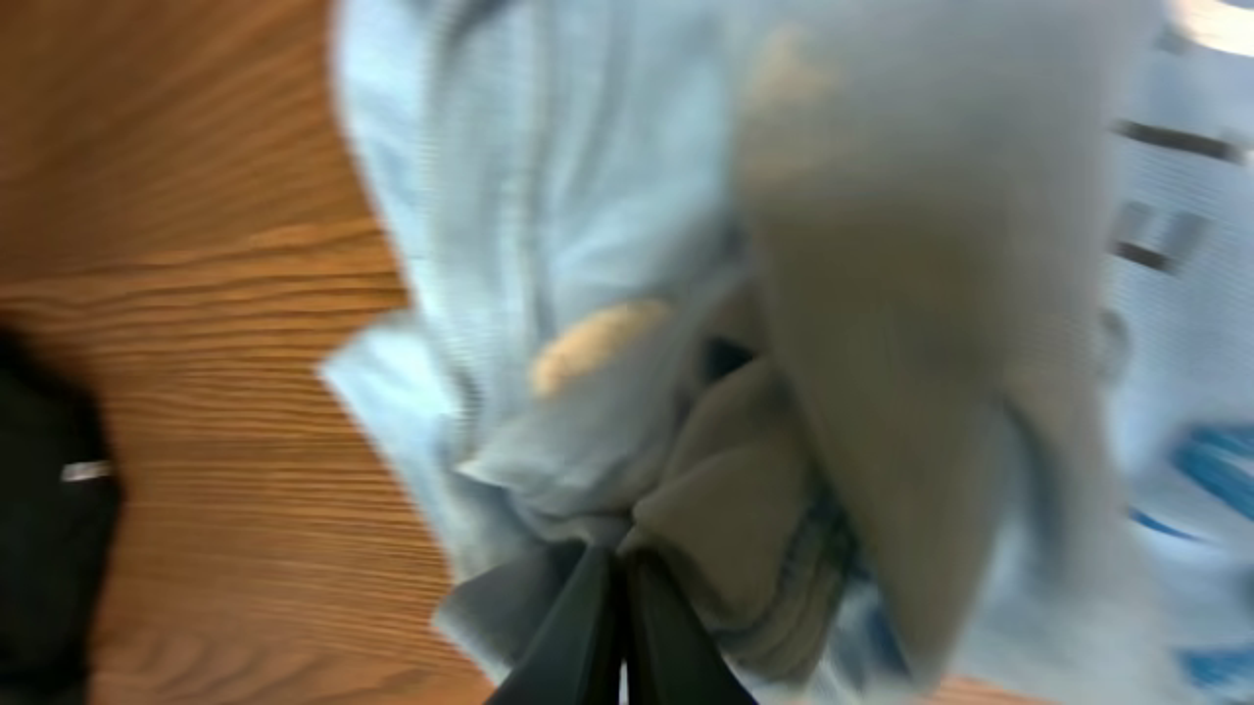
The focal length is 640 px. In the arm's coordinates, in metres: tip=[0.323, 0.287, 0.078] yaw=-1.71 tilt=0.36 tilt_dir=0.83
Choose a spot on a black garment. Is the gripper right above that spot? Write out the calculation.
Black garment: at (59, 486)
Spot straight below the gripper: (716, 406)
Offset right in the picture ~ -0.265 m
Offset up in the picture ~ -0.059 m
Picture right, in the arm's axes = (cos(yaw), sin(yaw)) = (cos(-1.71), sin(-1.71)) = (-0.139, -0.990)
Picture up, in the arm's axes = (-sin(yaw), cos(yaw)) = (0.990, -0.139)
Move = offset right * picture right + offset up * picture up = -0.265 * (-0.139, -0.990) + (-0.059) * (0.990, -0.139) = (-0.022, 0.271) m
Target = tip + move = (0.323, 0.287) + (-0.022, 0.271) = (0.301, 0.558) m
Distance to move = sqrt((-0.022)**2 + 0.271**2) = 0.272 m
Lined up (within 0.02 m)? 0.272 >= 0.02, so no
